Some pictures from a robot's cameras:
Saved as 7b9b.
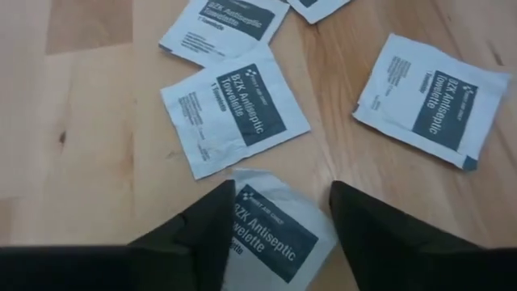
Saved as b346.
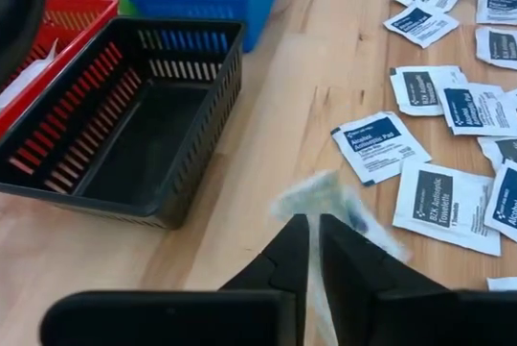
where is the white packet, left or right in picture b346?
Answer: Right.
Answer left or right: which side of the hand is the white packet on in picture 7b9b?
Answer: Right.
